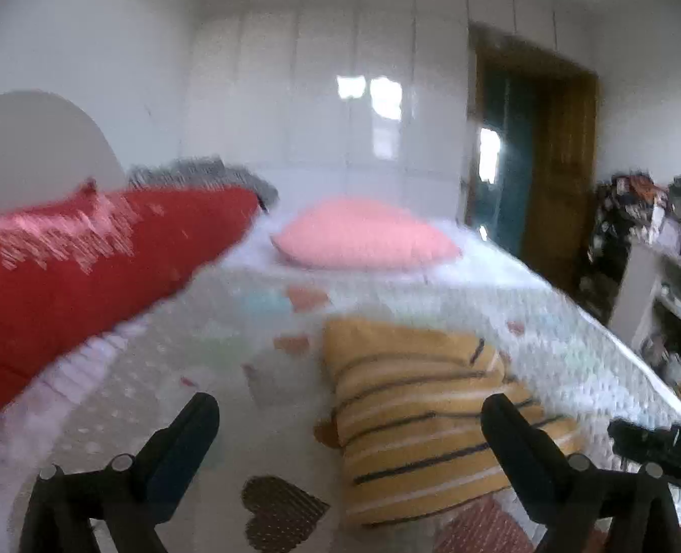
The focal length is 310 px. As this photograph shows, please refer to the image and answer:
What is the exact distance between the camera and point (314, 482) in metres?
0.223

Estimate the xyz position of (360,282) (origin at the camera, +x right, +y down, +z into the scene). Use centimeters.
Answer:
(4.2, 1.2, 64.4)

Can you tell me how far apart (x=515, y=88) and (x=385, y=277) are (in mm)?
3314

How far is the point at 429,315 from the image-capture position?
0.525 m

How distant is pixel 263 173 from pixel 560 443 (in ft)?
7.320

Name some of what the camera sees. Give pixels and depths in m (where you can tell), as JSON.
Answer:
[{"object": "pink pillow", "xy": [365, 239], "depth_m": 0.656}, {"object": "wooden door", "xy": [556, 168], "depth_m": 2.376}, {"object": "quilted bedspread", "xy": [233, 370], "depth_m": 0.365}, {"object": "long red pillow", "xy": [77, 289]}]

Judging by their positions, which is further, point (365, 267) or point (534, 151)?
point (534, 151)

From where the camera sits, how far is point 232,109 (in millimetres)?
1908

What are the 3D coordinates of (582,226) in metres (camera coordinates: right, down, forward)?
(2.052, -0.483, 2.035)

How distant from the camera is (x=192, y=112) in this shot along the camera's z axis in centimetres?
188.7

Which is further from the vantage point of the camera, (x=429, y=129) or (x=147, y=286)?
(x=429, y=129)

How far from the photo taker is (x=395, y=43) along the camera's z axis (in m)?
1.768

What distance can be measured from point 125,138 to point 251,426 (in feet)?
6.115

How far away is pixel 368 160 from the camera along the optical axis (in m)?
2.096

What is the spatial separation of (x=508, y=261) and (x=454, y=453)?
0.881 meters

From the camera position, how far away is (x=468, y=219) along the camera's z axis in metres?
3.063

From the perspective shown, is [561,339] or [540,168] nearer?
[561,339]

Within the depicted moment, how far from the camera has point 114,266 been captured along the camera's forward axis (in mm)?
389
